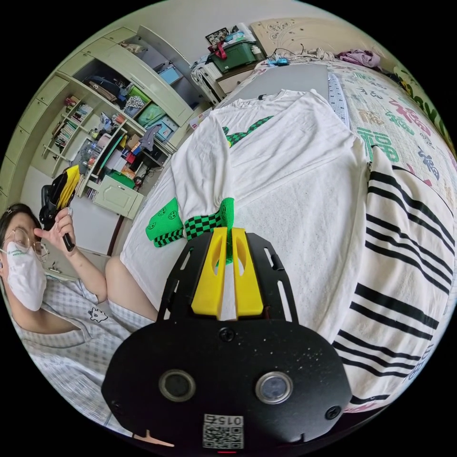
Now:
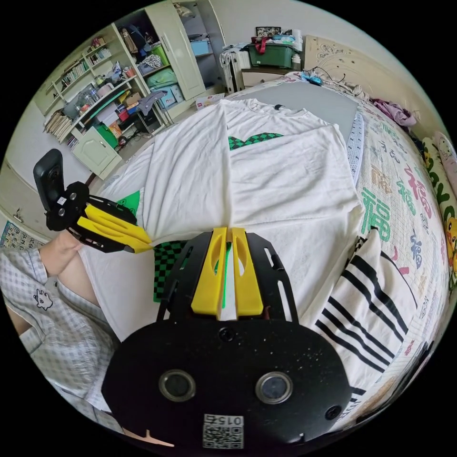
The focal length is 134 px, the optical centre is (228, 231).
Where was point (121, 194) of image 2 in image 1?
[159, 206]
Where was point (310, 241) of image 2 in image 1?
[329, 177]
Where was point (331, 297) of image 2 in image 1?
[367, 214]
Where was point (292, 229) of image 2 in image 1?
[309, 174]
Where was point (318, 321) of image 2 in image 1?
[366, 241]
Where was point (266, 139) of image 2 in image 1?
[262, 123]
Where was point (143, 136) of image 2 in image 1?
[155, 171]
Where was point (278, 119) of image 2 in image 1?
[266, 106]
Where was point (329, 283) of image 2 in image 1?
[361, 204]
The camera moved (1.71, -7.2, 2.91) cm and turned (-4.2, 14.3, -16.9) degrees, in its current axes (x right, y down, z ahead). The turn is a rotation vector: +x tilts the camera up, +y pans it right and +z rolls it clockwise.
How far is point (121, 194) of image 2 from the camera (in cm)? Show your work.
In image 1: (159, 206)
Lens distortion: too large to triangulate
Depth ≈ 25.9 cm
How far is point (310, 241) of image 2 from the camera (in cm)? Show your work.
In image 1: (329, 177)
Lens distortion: too large to triangulate
Depth ≈ 18.1 cm
